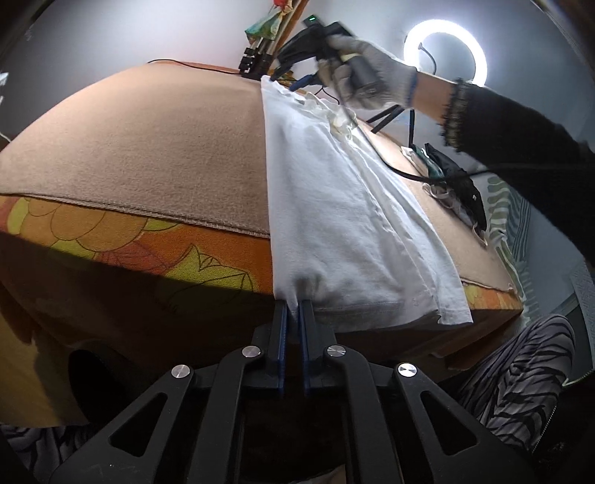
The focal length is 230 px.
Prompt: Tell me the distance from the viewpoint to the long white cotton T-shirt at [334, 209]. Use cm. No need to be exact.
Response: That's 18 centimetres.

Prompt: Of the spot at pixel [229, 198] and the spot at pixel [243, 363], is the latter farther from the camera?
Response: No

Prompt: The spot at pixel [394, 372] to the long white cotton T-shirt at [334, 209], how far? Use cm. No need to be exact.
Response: Just about 14 centimetres.

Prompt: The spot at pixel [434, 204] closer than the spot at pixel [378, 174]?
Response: No

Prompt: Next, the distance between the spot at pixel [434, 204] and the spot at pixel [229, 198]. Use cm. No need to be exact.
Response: I get 37 centimetres.

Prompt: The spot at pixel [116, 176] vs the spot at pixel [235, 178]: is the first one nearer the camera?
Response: Yes

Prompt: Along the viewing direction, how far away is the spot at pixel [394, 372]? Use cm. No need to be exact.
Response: About 6 centimetres.

